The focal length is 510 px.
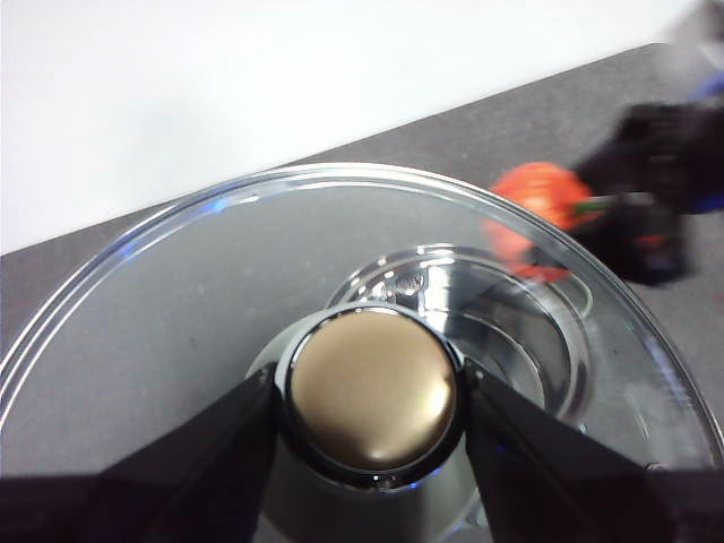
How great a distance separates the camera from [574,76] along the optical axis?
1.032 meters

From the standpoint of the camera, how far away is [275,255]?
0.198 m

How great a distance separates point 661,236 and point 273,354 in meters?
0.258

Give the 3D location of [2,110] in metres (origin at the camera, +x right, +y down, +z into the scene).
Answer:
(-0.439, -0.193, 0.613)

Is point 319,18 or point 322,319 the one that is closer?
point 322,319

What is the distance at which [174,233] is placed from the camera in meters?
0.182

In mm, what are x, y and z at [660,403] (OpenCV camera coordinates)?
(106, 48, 189)

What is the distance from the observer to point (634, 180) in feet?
1.085

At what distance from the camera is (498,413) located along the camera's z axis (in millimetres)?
100

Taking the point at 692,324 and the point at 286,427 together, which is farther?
the point at 692,324

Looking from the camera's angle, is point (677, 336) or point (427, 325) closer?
point (427, 325)

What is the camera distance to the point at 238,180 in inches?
7.32

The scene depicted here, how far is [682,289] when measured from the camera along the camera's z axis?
2.125 feet

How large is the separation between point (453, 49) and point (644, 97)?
38.6 cm

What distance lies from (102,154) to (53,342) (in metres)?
0.615

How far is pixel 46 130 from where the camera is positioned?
65.1 cm

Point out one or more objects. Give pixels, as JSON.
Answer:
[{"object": "lid", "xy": [171, 294]}]

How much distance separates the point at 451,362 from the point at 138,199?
76.0 centimetres
